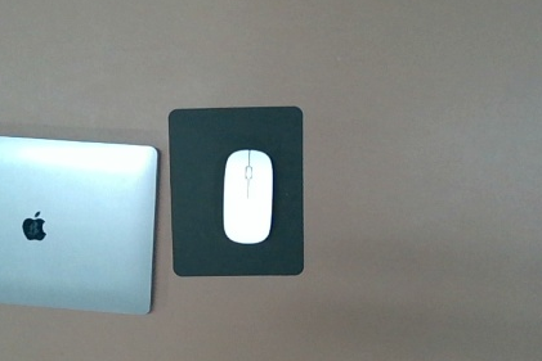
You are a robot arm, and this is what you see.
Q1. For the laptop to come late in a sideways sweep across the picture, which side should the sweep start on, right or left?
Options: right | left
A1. right

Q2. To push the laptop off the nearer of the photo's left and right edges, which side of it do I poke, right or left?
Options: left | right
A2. right

